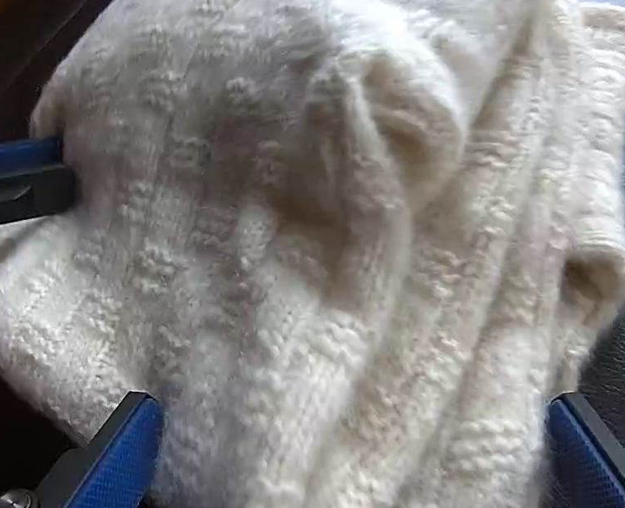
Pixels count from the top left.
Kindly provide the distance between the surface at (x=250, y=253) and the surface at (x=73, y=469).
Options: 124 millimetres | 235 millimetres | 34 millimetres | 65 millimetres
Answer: 65 millimetres
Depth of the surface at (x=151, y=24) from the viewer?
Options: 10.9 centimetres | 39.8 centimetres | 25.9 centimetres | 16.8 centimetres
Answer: 16.8 centimetres
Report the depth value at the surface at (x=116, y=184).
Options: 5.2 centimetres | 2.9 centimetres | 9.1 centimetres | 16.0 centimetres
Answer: 16.0 centimetres
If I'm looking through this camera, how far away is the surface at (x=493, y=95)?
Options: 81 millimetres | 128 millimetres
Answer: 128 millimetres
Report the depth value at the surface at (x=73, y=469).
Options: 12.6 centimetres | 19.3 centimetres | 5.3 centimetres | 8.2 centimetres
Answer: 8.2 centimetres
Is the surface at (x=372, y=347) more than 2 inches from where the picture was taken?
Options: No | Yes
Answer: Yes
